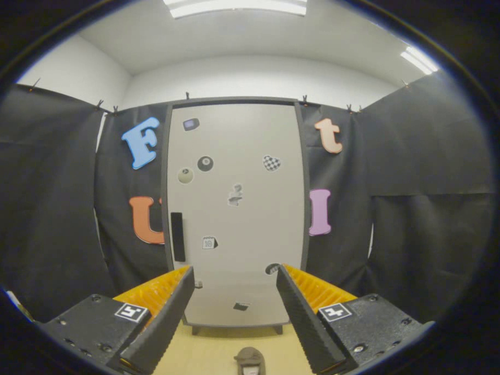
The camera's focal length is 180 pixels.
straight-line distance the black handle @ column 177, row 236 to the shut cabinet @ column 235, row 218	161 millimetres
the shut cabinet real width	364 millimetres
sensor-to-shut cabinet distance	451 millimetres
